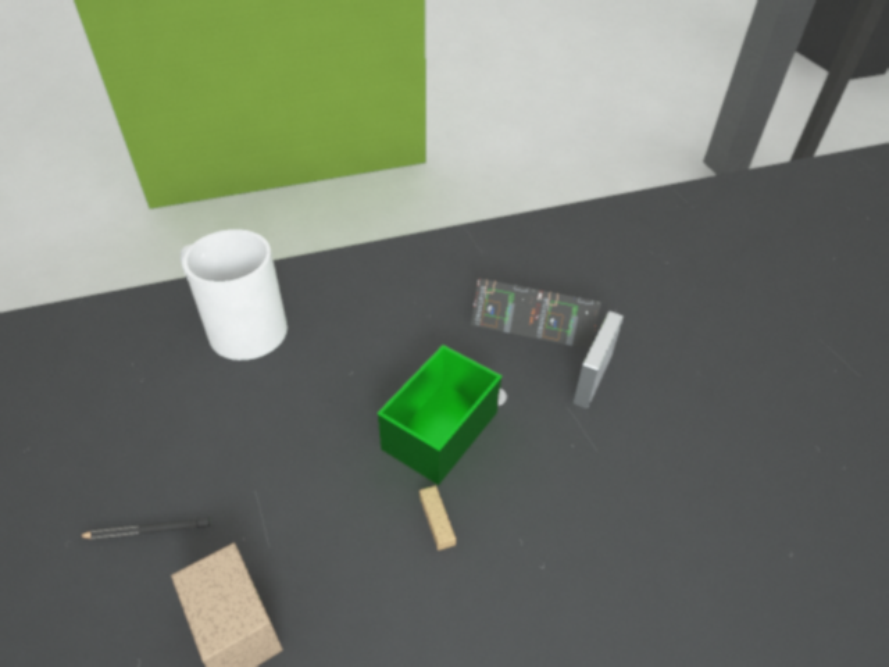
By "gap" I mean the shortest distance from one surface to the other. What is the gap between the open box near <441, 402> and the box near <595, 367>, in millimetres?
about 77 mm
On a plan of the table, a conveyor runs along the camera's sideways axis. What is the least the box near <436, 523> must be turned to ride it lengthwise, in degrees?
about 71 deg
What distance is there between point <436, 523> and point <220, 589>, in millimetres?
about 177 mm
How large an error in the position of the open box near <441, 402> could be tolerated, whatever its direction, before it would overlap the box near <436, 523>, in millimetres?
about 7 mm
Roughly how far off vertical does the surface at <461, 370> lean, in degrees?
about 0 deg
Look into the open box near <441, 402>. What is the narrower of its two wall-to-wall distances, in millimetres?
about 61 mm
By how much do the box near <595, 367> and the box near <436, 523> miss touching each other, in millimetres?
about 169 mm
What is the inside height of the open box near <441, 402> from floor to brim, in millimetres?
about 53 mm
